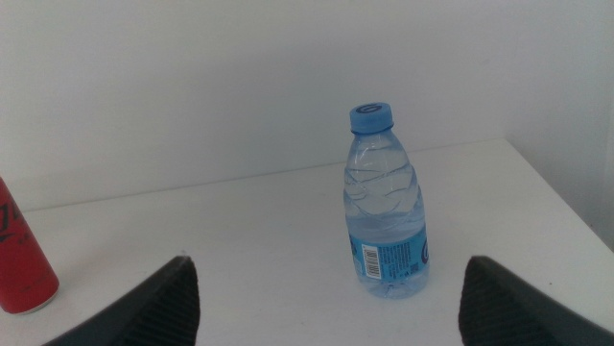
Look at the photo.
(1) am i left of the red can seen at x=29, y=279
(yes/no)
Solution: no
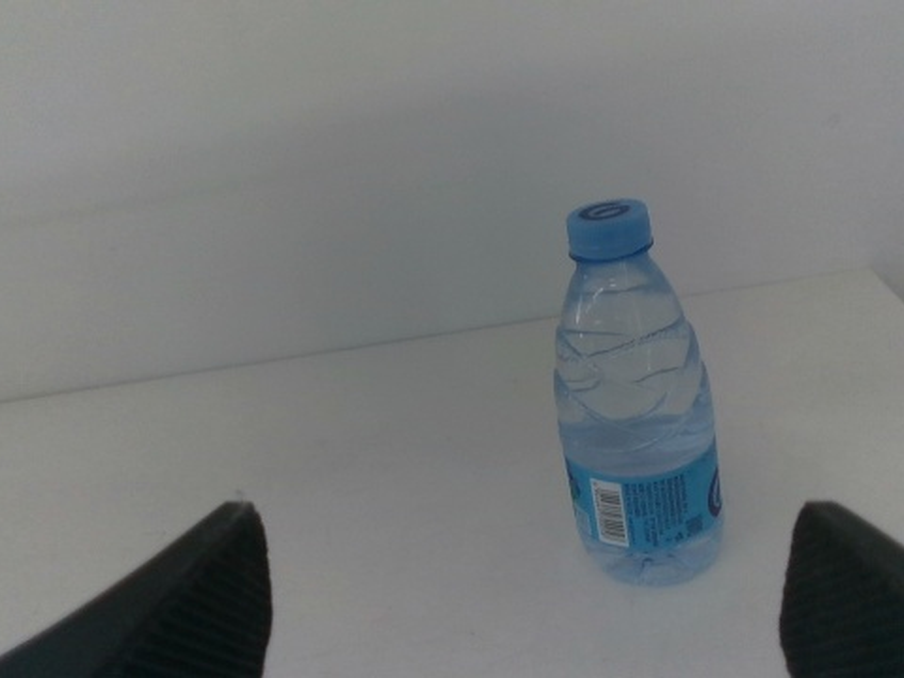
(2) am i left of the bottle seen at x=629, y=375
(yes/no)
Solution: yes
